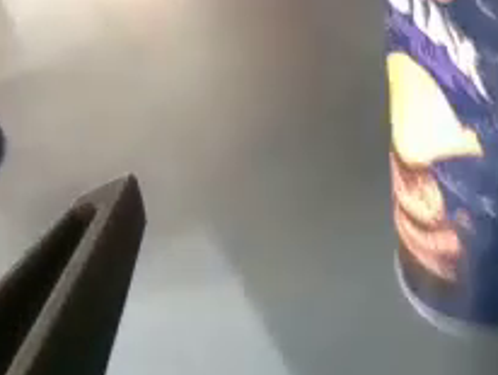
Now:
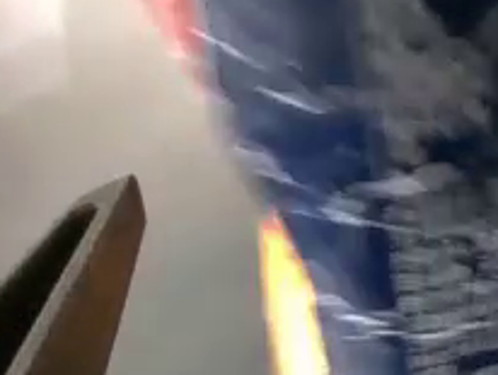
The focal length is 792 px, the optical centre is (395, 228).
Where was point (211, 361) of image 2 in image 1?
[288, 209]
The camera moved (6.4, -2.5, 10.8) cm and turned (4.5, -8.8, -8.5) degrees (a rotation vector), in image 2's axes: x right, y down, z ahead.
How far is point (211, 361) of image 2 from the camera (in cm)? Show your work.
Match in image 1: (288, 209)
Lens distortion: small
With the camera's turn undone = (288, 209) rotated by (-4.5, 8.8, 8.5) degrees = (409, 265)
Shift in x = 409 - 211 = 198 px
Pixels from centre = 409 - 395 = 14 px
Depth = (focal length · move right - pixels from centre · move ahead) / shift = (792 · 6.4 - 14 · 10.8) / 198 = (5068.8 - 151.2) / 198 = 4917.6 / 198 = 24.8 cm
